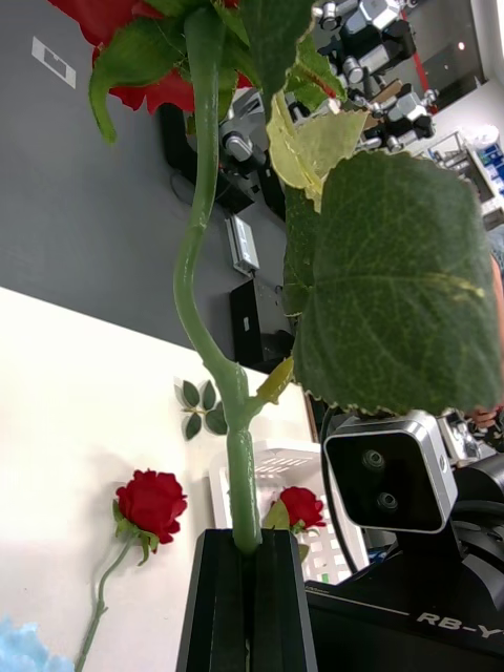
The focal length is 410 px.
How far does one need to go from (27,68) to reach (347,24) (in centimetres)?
166.7

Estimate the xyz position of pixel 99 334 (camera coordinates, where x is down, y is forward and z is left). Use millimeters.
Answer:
(-2, 558, 204)

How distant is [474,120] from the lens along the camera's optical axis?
540.4 cm

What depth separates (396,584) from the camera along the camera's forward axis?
0.172 meters

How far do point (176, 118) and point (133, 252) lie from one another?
1.130m

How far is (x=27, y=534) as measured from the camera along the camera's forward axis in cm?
38.9

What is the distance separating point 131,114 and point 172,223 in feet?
2.320

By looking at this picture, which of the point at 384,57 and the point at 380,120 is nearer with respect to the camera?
the point at 384,57

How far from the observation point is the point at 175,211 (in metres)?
2.333

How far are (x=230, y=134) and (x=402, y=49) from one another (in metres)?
1.077

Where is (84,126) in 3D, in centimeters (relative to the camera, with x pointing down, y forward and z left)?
(-100.1, 194.5, 78.8)

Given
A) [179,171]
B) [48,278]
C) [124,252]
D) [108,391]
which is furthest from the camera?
[179,171]

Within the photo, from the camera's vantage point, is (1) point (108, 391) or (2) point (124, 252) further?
(2) point (124, 252)

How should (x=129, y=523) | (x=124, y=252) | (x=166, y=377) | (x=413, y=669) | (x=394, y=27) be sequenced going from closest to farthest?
(x=413, y=669), (x=129, y=523), (x=166, y=377), (x=124, y=252), (x=394, y=27)

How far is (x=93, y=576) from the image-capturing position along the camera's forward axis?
1.391ft

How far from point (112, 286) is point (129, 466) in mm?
1302

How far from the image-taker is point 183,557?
0.526 m

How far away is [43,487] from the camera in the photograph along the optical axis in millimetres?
417

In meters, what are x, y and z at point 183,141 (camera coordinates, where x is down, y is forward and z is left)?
(-1.141, 2.395, 0.389)

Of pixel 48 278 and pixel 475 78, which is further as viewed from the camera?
pixel 475 78

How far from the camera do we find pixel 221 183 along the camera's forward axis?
8.656 feet

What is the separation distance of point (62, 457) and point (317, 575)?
0.506m

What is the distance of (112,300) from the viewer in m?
1.660
